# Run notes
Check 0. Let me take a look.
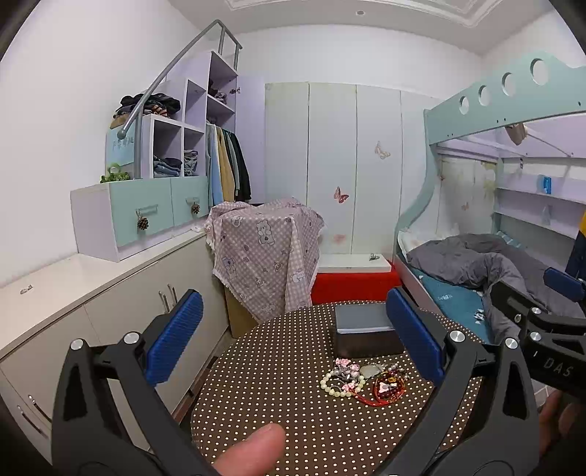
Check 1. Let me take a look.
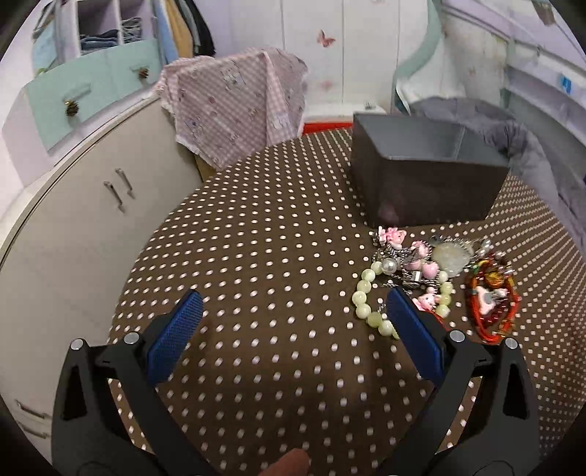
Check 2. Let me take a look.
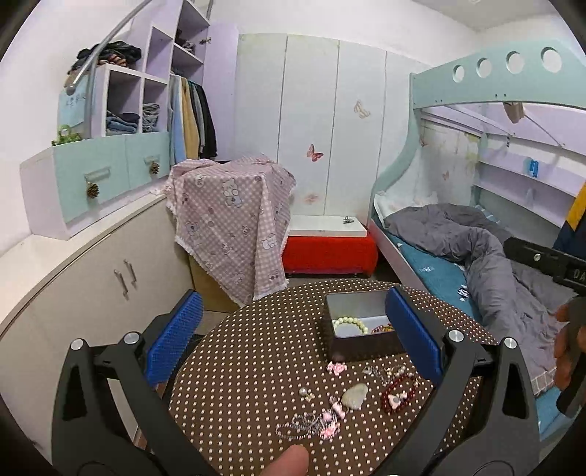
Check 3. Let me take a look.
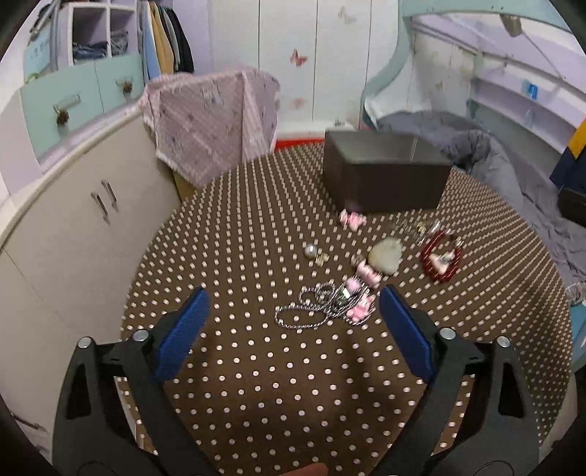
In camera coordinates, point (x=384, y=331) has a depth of 14.6 centimeters.
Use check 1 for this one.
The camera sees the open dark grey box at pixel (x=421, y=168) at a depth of 13.8 centimeters.
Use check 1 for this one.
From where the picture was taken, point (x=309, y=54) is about 118.4 centimeters away.
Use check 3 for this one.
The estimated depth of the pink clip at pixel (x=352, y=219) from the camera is 23.4 centimeters.
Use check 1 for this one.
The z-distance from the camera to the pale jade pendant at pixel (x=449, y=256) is 14.7 centimeters.
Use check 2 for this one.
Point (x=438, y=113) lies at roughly 141.6 centimeters from the camera.
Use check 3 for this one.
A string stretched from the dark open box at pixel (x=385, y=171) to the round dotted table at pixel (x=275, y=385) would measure 20.8 centimeters.
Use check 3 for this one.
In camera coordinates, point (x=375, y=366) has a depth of 12.6 centimeters.
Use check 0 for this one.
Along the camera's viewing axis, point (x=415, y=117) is 156.2 centimeters out.
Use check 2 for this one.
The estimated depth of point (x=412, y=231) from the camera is 130.5 centimeters.
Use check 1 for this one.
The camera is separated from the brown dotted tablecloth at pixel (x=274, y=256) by 17.1 centimeters.
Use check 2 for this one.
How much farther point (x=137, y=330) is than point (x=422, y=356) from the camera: 57.7 centimeters.
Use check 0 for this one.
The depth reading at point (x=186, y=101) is 118.2 centimeters.
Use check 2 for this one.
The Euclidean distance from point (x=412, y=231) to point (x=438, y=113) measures 107.3 centimeters.
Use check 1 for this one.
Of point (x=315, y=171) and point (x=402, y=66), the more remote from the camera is point (x=402, y=66).
